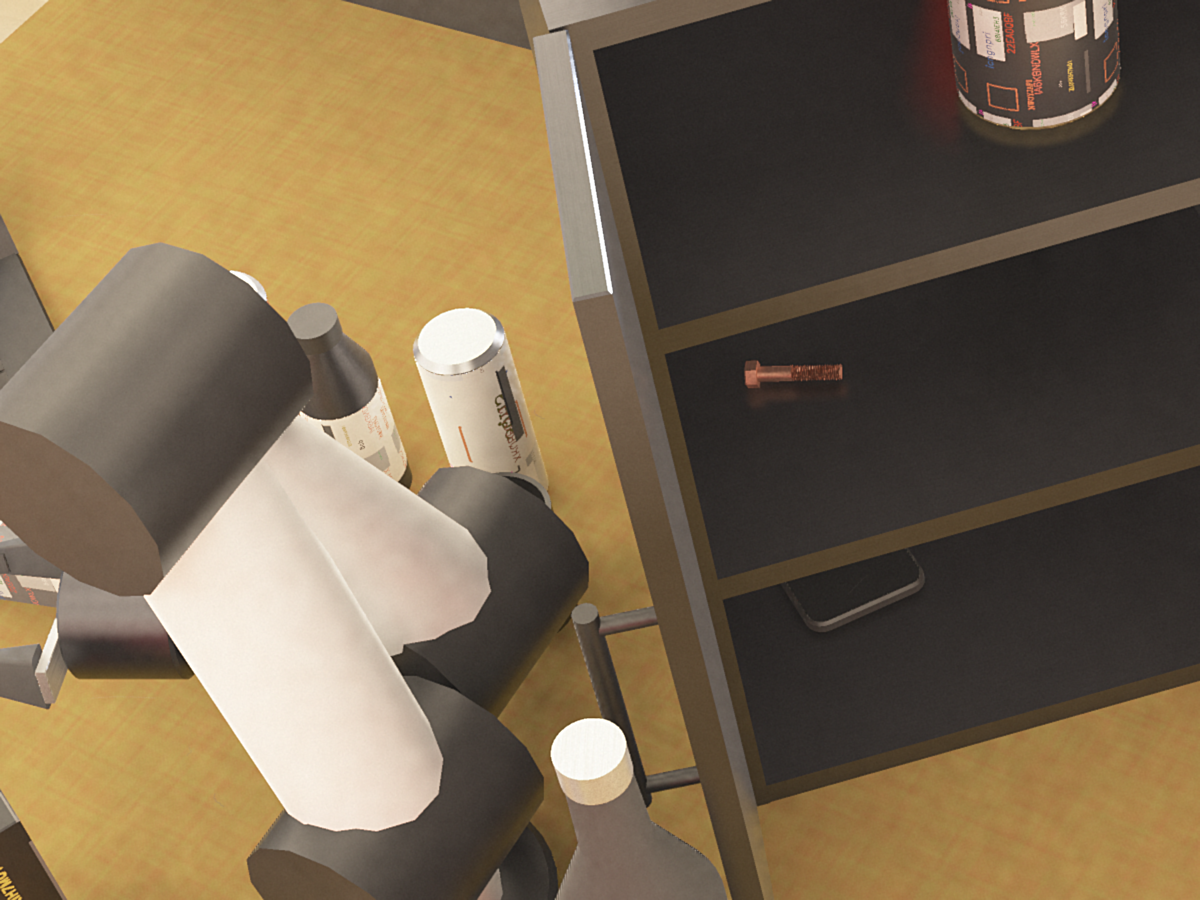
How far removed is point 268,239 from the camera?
175.5 cm

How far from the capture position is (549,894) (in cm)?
129.7

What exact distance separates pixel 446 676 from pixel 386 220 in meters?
0.554

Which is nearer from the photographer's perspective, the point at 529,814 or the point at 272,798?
the point at 529,814

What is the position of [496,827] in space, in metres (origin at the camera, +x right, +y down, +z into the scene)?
(-0.050, 0.184, 1.247)

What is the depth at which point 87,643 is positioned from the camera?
1331 millimetres

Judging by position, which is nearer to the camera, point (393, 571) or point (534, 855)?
point (393, 571)

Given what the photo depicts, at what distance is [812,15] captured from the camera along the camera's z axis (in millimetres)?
1238

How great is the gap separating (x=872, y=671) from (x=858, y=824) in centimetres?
9.1

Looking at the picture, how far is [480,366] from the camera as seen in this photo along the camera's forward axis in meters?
1.435

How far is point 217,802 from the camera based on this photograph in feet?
4.669

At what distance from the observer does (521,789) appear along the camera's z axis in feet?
4.132

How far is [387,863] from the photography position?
1202 millimetres

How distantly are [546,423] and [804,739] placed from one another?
313mm

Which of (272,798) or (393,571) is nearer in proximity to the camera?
(393,571)

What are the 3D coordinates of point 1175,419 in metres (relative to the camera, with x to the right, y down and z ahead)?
(0.279, -0.015, 1.240)

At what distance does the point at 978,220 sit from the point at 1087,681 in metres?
0.336
